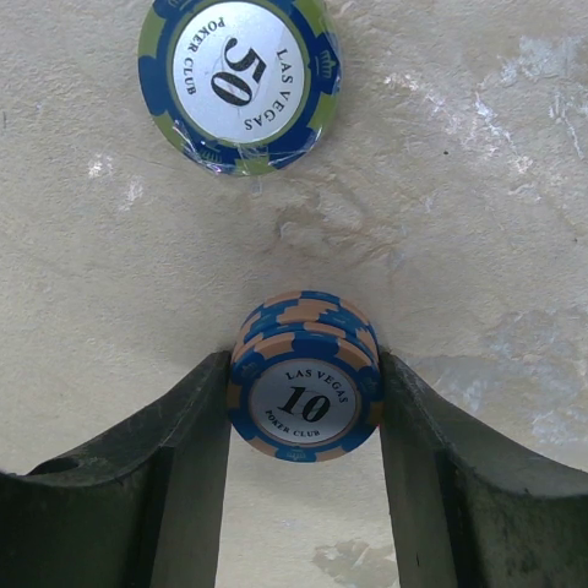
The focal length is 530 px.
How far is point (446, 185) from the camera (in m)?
0.13
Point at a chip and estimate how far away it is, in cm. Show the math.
Location: (238, 55)
Opposite edges: (142, 87), (338, 87)
Span in the image = 338 − 142 = 196 px
Real span ≈ 3.9 cm
Distance from the camera = focal length × real span ÷ span in the image = 530 × 3.9 ÷ 196 = 10.5 cm
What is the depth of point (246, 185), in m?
0.13
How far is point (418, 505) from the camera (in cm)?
9.8
